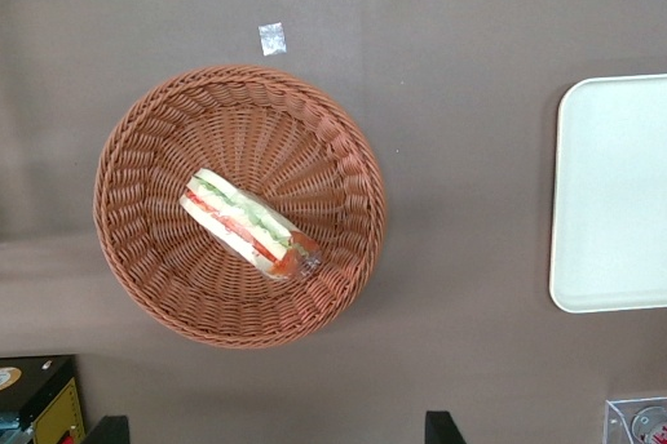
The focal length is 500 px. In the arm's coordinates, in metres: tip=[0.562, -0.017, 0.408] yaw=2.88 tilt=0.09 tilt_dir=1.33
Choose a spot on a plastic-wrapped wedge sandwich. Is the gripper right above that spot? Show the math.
Plastic-wrapped wedge sandwich: at (234, 216)
Where the gripper would land: (297, 192)
Gap right in the image: about -0.059 m
Gap up in the image: about -0.008 m
Image right, in the arm's axes = (cos(yaw), sin(yaw)) = (cos(2.88), sin(2.88)) = (-0.966, 0.259)
Image up, in the arm's axes = (-sin(yaw), cos(yaw)) = (-0.259, -0.966)
Move = gap right * image right + gap up * image up = -0.059 * (-0.966, 0.259) + (-0.008) * (-0.259, -0.966) = (0.059, -0.008) m
New position = tip + move = (0.562, -0.017) + (0.059, -0.008) = (0.621, -0.025) m
Length of the move = sqrt(0.059^2 + (-0.008)^2) = 0.060 m
Lined up (within 0.02 m)? 0.060 >= 0.02, so no
